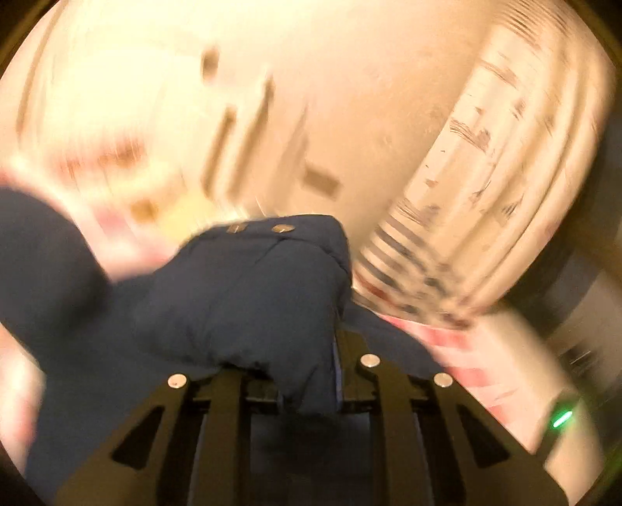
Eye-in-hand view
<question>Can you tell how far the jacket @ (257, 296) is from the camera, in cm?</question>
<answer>8.9 centimetres.</answer>
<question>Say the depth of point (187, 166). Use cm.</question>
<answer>88.0 centimetres.</answer>
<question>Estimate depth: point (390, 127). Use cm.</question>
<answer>90.2 centimetres.</answer>
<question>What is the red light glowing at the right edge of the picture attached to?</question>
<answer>The light glowing at the right is green, not red, and it is on a small dark object.</answer>
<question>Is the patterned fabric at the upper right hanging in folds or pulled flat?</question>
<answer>It is hanging in loose folds.</answer>
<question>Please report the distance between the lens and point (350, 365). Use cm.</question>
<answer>7.5 centimetres.</answer>
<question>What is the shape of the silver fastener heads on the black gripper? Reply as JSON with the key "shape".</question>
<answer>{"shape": "round"}</answer>
